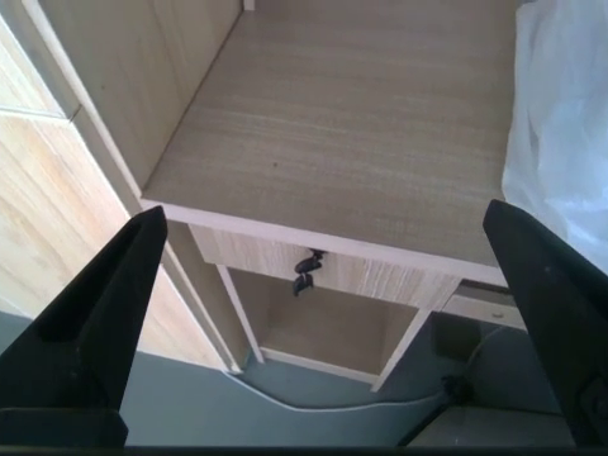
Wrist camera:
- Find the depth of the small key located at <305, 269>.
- 42.0 cm.
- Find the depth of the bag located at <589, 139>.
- 29.7 cm.
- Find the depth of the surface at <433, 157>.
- 42.8 cm.
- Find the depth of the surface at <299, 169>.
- 42.0 cm.
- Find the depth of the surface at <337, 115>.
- 46.2 cm.
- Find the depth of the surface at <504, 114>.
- 46.2 cm.
